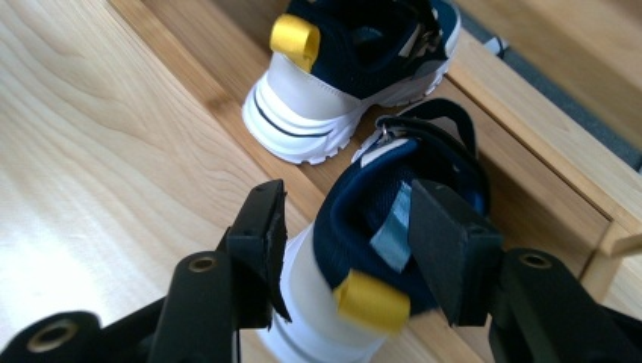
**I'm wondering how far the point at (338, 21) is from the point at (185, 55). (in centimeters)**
15.3 cm

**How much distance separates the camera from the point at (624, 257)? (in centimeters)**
28.3 cm

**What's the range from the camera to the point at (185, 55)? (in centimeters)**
27.1 cm

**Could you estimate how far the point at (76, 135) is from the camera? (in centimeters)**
23.5 cm

